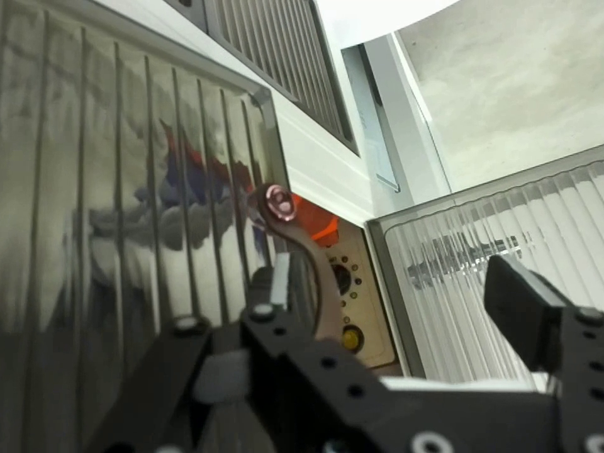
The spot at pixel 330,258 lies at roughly 40.0 cm from the camera.
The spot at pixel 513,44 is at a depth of 173.2 cm.
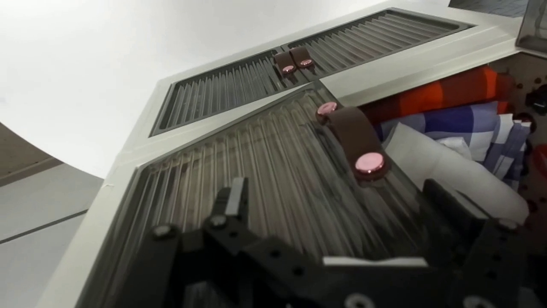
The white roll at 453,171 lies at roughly 29.0 cm from the camera.
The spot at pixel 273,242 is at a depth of 9.6 cm.
